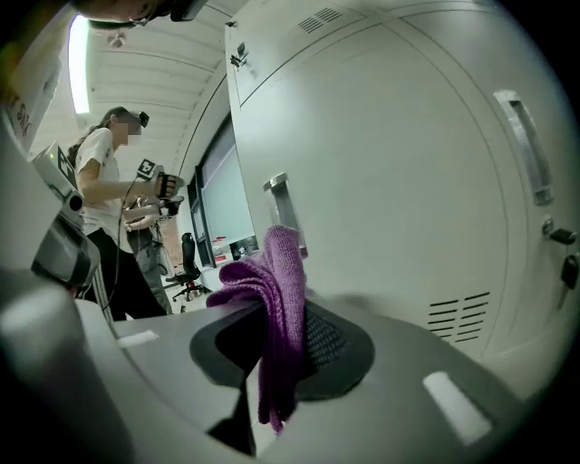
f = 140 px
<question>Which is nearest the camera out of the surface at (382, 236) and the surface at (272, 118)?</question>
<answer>the surface at (382, 236)</answer>
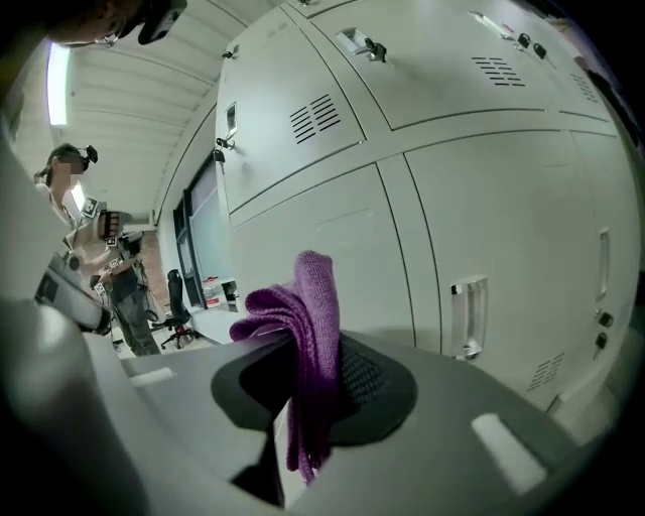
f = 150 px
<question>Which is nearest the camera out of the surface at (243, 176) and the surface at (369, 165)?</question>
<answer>the surface at (369, 165)</answer>
